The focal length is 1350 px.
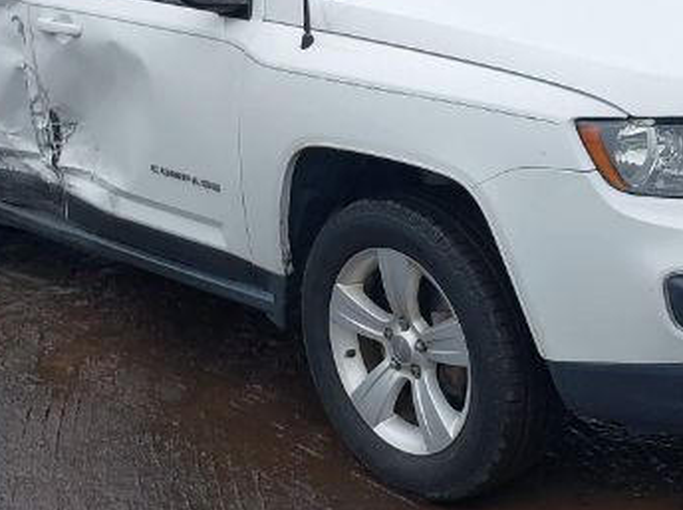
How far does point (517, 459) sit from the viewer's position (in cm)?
347

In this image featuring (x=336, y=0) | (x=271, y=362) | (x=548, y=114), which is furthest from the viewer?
(x=271, y=362)

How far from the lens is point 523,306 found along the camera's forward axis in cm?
326

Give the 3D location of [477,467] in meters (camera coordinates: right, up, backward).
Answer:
(0.35, -0.54, -3.50)

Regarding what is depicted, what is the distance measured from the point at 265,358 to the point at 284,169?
1.22 m

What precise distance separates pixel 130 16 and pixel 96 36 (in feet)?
0.60

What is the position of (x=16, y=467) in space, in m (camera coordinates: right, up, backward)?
(-0.98, -0.64, -4.12)

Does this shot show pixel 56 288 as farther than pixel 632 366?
Yes

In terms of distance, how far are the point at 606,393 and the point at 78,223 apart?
2206 mm

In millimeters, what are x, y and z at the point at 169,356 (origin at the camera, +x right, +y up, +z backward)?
(-619, -362, -4900)

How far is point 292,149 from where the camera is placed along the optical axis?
3726mm

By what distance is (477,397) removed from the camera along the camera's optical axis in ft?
11.2

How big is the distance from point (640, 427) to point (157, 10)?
197cm

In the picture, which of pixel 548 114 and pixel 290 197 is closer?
pixel 548 114

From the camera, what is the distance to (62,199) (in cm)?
475

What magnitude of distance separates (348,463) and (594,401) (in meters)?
0.99

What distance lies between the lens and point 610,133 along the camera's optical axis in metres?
3.10

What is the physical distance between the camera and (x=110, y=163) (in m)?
4.47

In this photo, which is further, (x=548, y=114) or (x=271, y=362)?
(x=271, y=362)

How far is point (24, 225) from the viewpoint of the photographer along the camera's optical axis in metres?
5.07

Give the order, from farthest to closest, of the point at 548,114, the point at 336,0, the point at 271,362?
the point at 271,362
the point at 336,0
the point at 548,114

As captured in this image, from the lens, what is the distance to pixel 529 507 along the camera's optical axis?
3.71 metres

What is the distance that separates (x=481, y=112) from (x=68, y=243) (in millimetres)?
2121
